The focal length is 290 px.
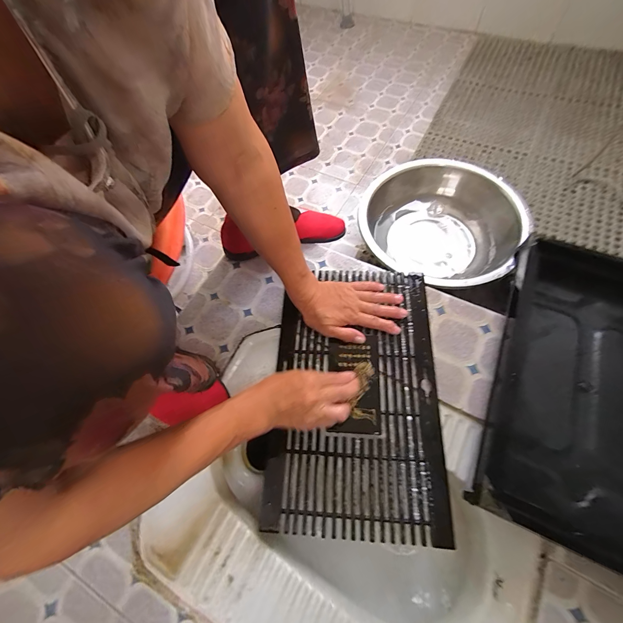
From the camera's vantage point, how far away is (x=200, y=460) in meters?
0.32

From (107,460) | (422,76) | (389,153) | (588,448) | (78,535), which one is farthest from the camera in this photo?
(422,76)

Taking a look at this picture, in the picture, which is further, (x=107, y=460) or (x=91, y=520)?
(x=107, y=460)

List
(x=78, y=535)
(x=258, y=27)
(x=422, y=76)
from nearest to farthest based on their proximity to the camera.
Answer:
(x=78, y=535) < (x=258, y=27) < (x=422, y=76)

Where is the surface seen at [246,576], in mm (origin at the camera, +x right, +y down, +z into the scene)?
(-82, 333, 367)

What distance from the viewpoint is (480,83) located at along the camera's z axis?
94.1cm

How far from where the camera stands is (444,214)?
686 mm

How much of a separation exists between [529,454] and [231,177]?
1.674 ft

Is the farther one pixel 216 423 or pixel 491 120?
pixel 491 120

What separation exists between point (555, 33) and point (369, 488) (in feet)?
5.12

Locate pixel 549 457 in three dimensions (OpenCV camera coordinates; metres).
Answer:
(0.314, 0.193, 0.385)

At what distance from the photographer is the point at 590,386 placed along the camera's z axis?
421mm

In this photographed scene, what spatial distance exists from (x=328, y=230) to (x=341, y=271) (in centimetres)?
10.7

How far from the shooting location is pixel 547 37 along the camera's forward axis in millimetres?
1027

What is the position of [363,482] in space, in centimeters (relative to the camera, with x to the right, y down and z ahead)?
(7.0, 23.0, 39.3)

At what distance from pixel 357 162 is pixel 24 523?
913 millimetres

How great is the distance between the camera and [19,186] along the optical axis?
0.12m

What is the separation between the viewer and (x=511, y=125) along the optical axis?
858 mm

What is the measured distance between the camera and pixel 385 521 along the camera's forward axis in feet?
1.22

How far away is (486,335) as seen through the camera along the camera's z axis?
0.47 meters

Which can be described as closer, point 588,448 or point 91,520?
point 91,520

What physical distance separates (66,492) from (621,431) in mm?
629

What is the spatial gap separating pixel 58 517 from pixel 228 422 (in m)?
0.16
